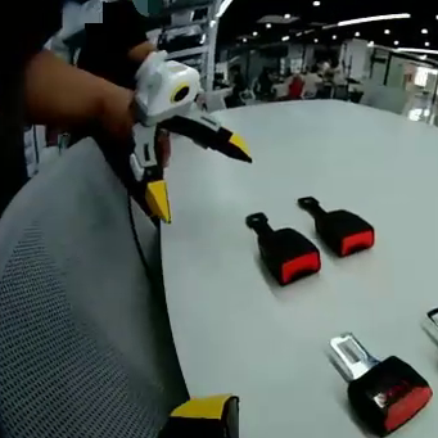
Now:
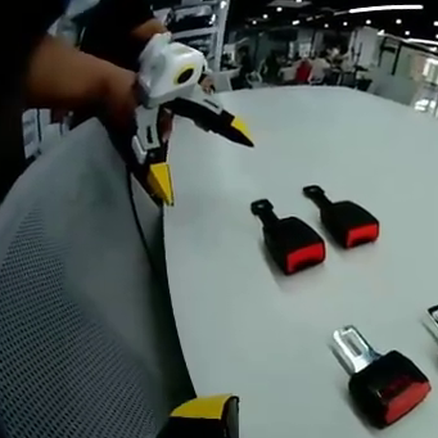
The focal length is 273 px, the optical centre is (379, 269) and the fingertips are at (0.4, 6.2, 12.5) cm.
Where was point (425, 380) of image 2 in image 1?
[426, 385]
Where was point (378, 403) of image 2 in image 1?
[377, 410]
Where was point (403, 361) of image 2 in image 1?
[403, 366]
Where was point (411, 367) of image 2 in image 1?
[411, 373]
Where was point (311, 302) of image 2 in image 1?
[308, 312]
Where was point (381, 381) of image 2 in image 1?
[380, 387]
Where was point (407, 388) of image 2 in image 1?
[408, 394]
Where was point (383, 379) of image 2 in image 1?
[382, 385]
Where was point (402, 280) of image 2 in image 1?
[399, 285]
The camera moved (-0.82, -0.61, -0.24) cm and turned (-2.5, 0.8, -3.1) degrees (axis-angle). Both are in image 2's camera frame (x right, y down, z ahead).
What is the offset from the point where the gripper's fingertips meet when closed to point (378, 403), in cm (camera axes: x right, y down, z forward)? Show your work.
Match in image 1: (377, 410)
Lens distortion: significant, but it mostly cancels in the depth
With the camera's turn undone = (377, 410) rotated by (2.5, -0.8, 3.1) degrees = (366, 395)
Disparity in x = 366 − 378 = -12 px
Pixels from centre = 366 − 379 = -13 px
Depth = (focal length × move right − pixels from centre × move ahead) ÷ disparity = (273 × (-0.82) − (-13) × (-0.24)) ÷ (-12) = (-223.86 − 3.12) ÷ (-12) = -226.98 ÷ (-12) = 18.9 cm
Right of the camera ≈ -0.1 cm
Down from the camera ≈ 10.2 cm
Offset = (right, down, depth) − fingertips = (-0.1, 10.2, 18.9) − (0.4, 6.2, 12.5) = (-0.5, 4.0, 6.4) cm
Would the fingertips close on that exact spot? no
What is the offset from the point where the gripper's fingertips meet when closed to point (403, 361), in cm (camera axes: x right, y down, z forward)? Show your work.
Match in image 1: (403, 366)
Lens distortion: small
With the camera's turn undone = (403, 366) rotated by (2.5, -0.8, 3.1) degrees = (394, 354)
Disparity in x = 394 − 403 = -9 px, too small to triangulate
Estimated depth ≈ 20.7 cm
Right of the camera ≈ 1.9 cm
Down from the camera ≈ 7.3 cm
Offset = (right, down, depth) − fingertips = (1.9, 7.3, 20.7) − (0.4, 6.2, 12.5) = (1.5, 1.1, 8.2) cm
Would the fingertips close on that exact spot? no
